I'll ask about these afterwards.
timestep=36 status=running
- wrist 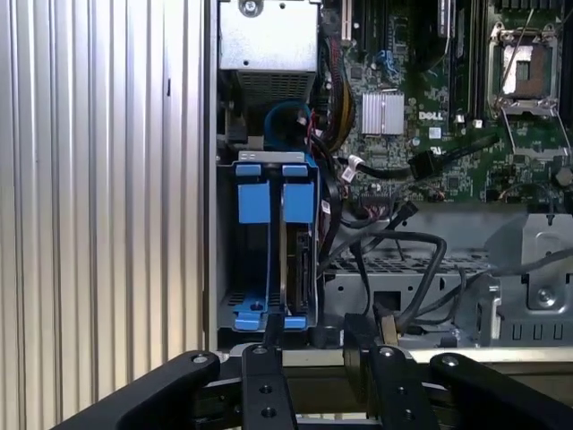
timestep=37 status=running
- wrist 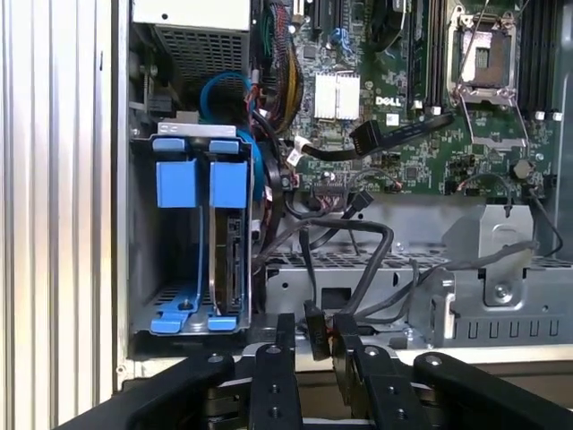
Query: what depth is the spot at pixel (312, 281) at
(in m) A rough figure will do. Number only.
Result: 0.27
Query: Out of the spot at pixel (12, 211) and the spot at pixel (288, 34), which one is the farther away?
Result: spot at pixel (12, 211)
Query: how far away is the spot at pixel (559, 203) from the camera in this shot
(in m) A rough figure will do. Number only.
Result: 0.38
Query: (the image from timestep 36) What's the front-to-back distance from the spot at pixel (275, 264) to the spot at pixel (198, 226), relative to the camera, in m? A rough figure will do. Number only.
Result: 0.12
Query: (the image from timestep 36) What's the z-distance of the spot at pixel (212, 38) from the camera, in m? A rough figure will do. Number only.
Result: 0.22
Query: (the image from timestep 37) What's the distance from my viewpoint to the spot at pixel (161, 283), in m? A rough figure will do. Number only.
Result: 0.28
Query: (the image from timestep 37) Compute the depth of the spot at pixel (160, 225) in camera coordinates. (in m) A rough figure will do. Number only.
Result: 0.27
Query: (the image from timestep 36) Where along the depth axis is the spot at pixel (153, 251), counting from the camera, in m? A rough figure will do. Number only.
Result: 0.39
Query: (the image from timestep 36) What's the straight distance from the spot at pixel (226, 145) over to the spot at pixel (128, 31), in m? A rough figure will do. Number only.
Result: 0.23
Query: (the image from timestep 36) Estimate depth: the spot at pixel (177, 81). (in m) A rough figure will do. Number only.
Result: 0.39
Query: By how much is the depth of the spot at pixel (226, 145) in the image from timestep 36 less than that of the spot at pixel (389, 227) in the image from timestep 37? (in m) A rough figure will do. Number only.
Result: 0.12
